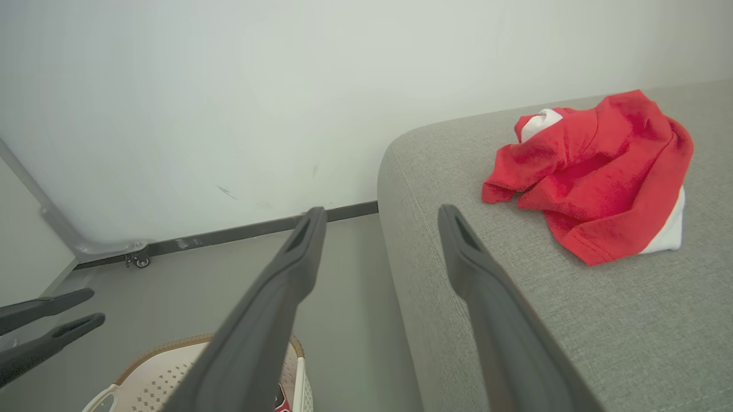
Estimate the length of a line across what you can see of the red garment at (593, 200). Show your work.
True size ≈ 13.2 cm
Edge pixels: (573, 109), (608, 261)
Size in pixels = √((608 - 573)² + (261 - 109)²) = 156 px
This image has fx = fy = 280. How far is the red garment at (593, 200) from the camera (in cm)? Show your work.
Distance from the camera = focal length × true size / size in pixels = 280 × 13.2 / 156 = 23.7 cm
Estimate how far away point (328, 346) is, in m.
0.595
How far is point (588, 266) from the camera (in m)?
0.219
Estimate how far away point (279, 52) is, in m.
0.631
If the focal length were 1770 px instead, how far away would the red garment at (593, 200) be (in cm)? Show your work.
Distance from the camera = focal length × true size / size in pixels = 1770 × 13.2 / 156 = 149.8 cm
